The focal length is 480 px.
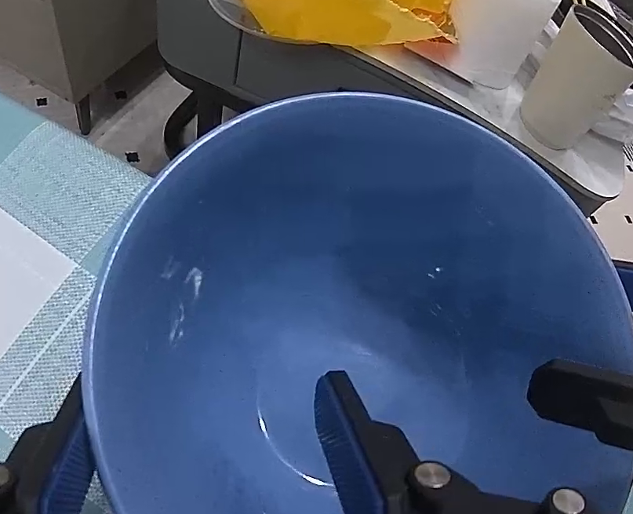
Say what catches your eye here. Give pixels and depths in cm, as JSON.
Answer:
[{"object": "paper roll", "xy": [500, 11], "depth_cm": 38.3}, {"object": "cup", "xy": [579, 82], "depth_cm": 36.3}, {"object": "low grey side table", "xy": [296, 66], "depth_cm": 48.3}, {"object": "large blue bowl", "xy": [359, 301], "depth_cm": 18.9}]

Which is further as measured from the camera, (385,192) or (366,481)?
(385,192)

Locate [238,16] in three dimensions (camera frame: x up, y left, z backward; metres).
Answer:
(0.230, 0.066, -0.416)

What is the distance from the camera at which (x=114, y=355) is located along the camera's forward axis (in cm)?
10.4

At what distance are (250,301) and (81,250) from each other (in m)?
0.09

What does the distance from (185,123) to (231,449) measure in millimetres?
712

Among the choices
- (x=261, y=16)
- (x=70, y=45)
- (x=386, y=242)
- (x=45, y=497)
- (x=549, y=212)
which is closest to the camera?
(x=45, y=497)

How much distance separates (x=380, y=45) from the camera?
0.44 metres

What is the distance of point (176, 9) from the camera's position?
480mm

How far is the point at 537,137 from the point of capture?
0.44 metres

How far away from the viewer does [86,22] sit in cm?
52.9

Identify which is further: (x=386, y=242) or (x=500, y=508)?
(x=386, y=242)

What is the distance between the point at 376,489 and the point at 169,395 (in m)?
0.07

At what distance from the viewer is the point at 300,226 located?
17.0cm

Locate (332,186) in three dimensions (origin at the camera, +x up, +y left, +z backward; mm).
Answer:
(25, -6, -168)

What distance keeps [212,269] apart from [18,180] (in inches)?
5.10

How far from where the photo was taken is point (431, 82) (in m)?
0.43

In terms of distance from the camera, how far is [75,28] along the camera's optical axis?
52.0 cm
